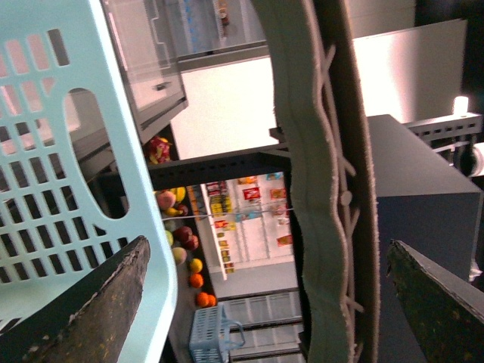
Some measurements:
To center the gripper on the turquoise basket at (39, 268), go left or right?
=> Left, I think.
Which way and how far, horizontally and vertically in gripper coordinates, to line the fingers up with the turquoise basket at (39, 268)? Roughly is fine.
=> The gripper should go 21 cm left and 15 cm down.
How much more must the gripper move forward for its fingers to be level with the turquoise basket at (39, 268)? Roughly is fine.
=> Close to 13 cm.
